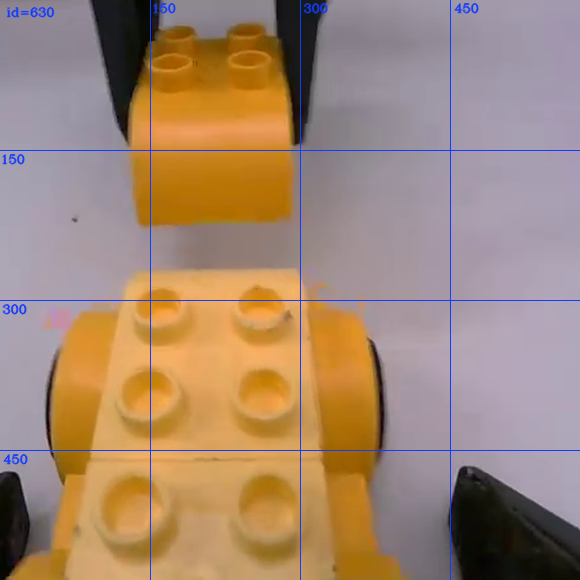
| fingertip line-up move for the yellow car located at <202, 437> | Left by 5 mm, then up by 27 mm |
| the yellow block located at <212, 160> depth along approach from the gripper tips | 35 mm |
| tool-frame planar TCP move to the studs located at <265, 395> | Right by 4 mm, then up by 29 mm |
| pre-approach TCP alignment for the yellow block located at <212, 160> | Left by 6 mm, then up by 56 mm |
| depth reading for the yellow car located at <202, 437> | 70 mm |
